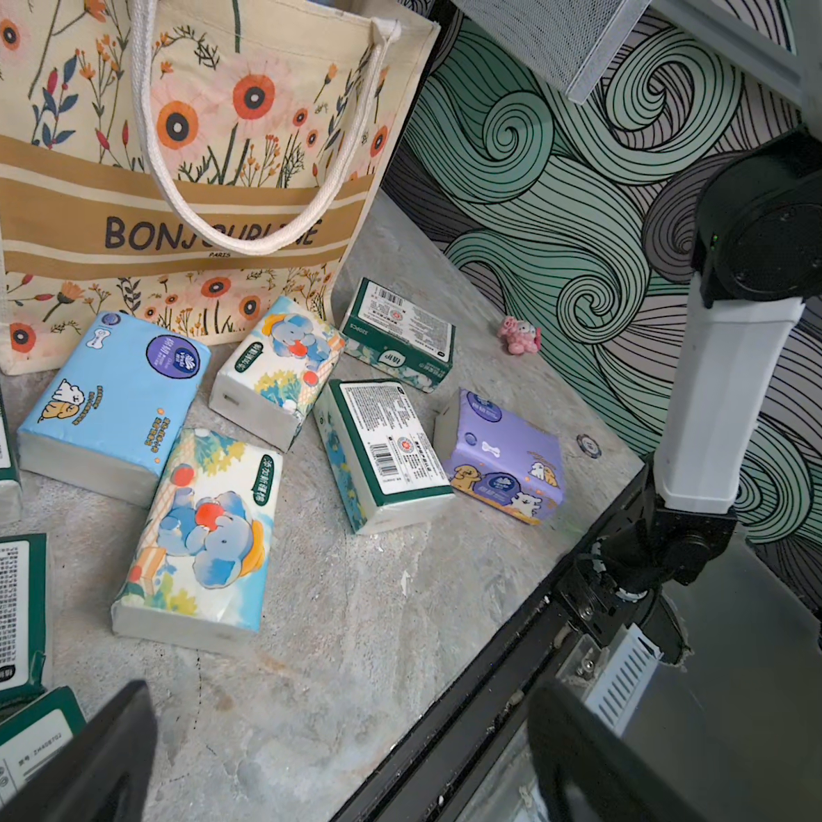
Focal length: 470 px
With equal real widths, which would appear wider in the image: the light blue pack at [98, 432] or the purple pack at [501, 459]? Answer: the light blue pack
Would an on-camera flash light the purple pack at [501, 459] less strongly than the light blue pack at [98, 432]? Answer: yes
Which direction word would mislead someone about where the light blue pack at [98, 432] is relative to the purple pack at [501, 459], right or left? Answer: right
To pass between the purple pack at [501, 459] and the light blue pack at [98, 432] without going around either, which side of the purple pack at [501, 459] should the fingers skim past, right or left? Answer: left
